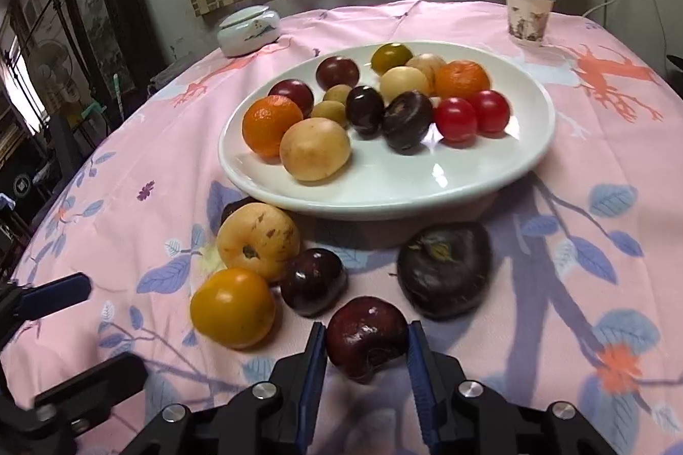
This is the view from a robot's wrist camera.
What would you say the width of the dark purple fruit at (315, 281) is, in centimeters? 2.7 centimeters.
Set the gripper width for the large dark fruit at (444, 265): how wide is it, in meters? 0.042 meters.
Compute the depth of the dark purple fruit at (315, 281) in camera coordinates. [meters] 0.137 meters.
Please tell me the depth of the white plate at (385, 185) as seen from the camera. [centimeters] 18.9 centimeters.
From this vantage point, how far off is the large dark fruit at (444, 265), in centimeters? 13.1 centimeters.
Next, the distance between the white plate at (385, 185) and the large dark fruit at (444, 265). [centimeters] 7.8 centimeters.
